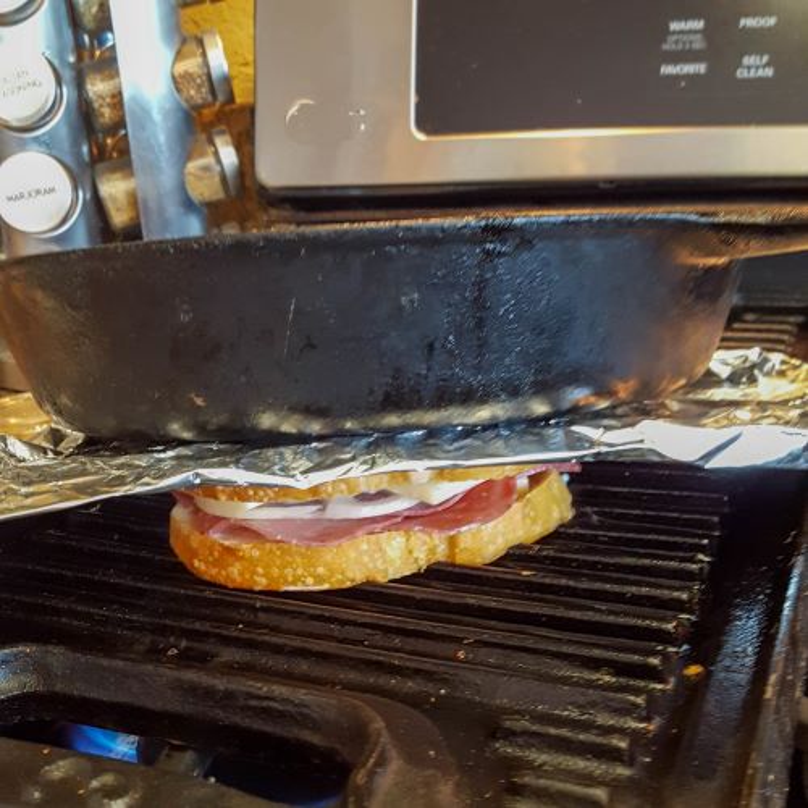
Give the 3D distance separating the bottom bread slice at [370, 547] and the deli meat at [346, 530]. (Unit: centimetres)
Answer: 1.0 cm
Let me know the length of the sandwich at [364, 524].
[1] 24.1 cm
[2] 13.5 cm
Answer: [2]
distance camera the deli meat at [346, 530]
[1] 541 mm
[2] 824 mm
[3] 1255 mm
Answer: [1]
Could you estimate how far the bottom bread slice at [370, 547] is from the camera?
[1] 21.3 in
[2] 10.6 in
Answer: [1]
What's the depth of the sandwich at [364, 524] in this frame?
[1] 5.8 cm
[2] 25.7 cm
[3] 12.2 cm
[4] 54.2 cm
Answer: [4]
